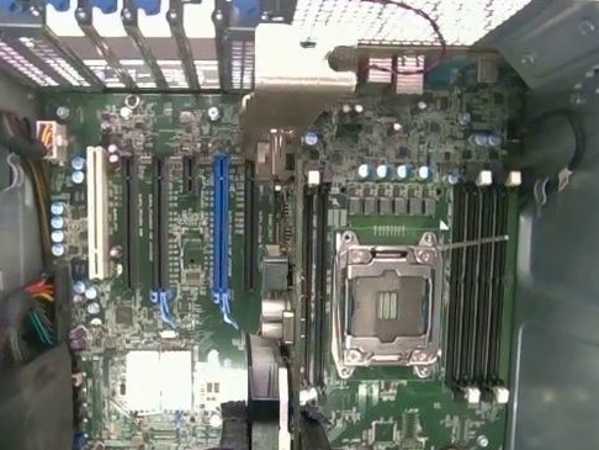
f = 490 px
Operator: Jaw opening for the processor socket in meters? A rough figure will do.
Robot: 0.07
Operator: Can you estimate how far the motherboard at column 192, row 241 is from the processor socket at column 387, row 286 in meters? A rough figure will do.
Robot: 0.14
